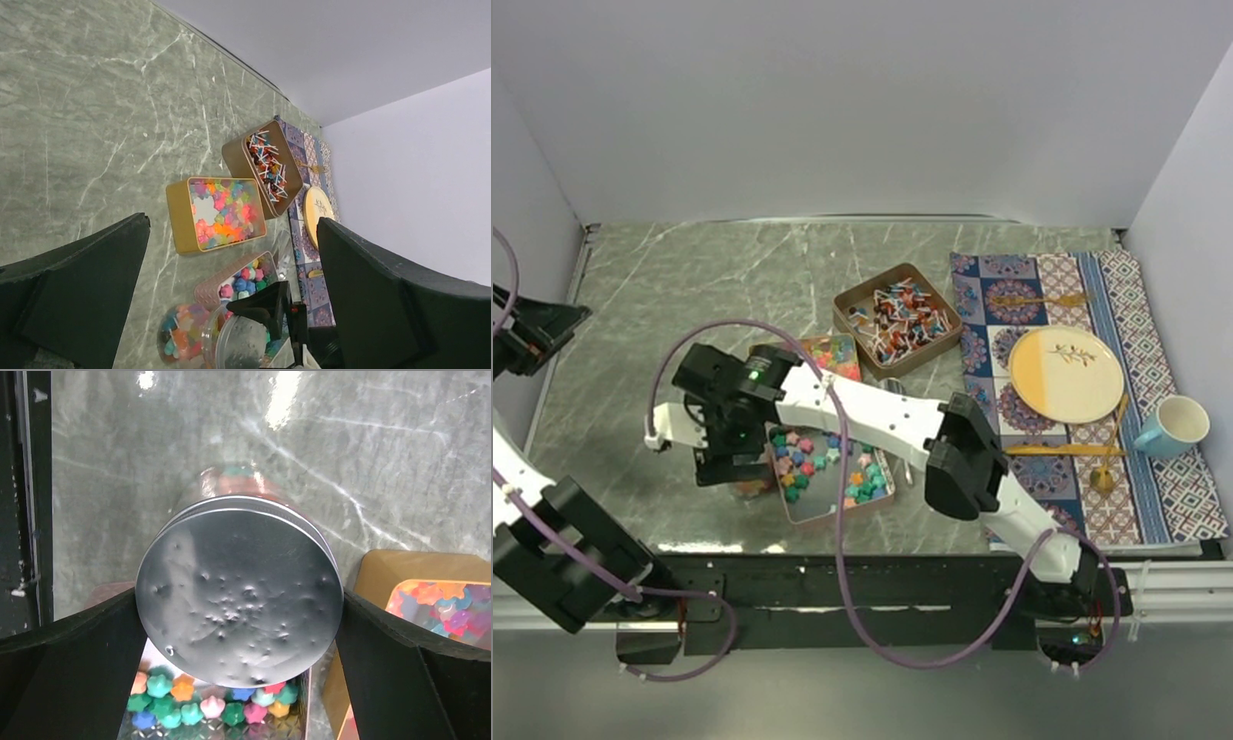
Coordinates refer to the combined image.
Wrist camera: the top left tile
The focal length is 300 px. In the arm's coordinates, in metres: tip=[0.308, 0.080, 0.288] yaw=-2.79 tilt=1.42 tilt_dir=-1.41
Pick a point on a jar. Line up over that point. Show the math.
Jar: pixel (183, 334)
Going straight down, the gripper lands at: (35, 275)
Error right in the image: about 0.191 m
Error up in the image: about -0.055 m
Image right, in the arm's axes = (cos(yaw), sin(yaw)) = (cos(-2.79), sin(-2.79)) = (-0.939, -0.344)
Image up, in the arm's axes = (-sin(yaw), cos(yaw)) = (0.344, -0.939)
Move = error right * image right + error up * image up = 0.191 * (-0.939, -0.344) + (-0.055) * (0.344, -0.939) = (-0.198, -0.014) m
New position = tip + move = (0.308, 0.080) + (-0.198, -0.014) = (0.110, 0.066) m
Distance to move = sqrt((-0.198)^2 + (-0.014)^2) = 0.198 m
Lined up before the move (within 0.02 m)? 0.198 >= 0.02, so no
